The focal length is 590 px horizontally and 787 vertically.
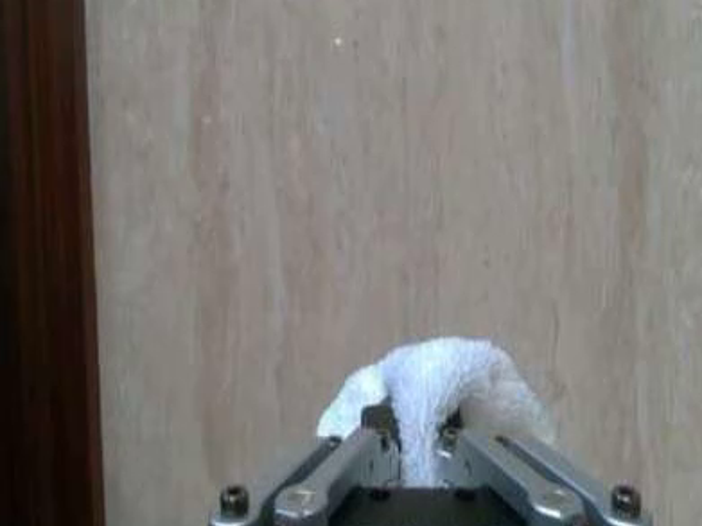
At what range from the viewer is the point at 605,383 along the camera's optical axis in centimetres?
42.9

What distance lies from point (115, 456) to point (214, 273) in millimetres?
128

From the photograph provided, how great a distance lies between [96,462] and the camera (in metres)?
0.441

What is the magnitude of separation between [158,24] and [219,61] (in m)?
0.050

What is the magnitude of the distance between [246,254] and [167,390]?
97mm

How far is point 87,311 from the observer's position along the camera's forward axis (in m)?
0.429

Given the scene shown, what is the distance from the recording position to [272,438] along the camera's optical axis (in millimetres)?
442

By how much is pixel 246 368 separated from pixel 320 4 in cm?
21.0

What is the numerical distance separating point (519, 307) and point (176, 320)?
256 mm

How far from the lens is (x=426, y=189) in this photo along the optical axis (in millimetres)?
428

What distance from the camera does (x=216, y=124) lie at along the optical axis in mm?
433

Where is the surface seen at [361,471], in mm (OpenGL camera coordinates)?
(3, -40, -152)

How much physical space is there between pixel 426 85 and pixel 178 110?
0.184m

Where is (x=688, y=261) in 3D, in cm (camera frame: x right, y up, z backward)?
(25.4, 0.1, -42.2)

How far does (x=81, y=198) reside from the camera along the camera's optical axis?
42.3cm

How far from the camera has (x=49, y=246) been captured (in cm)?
42.6

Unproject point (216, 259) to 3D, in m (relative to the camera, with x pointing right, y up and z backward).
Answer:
(-0.099, 0.002, -0.437)

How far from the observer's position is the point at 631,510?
12.4 centimetres
